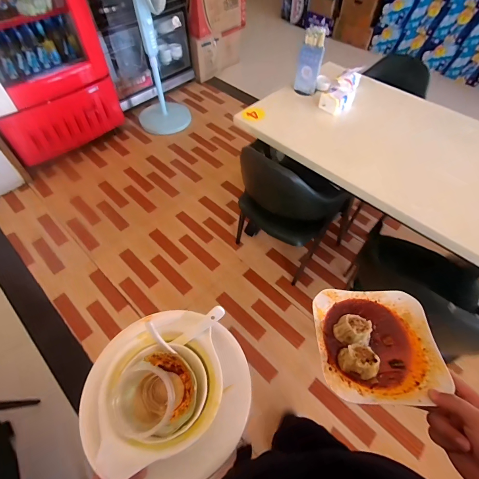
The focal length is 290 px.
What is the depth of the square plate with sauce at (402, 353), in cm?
41.7
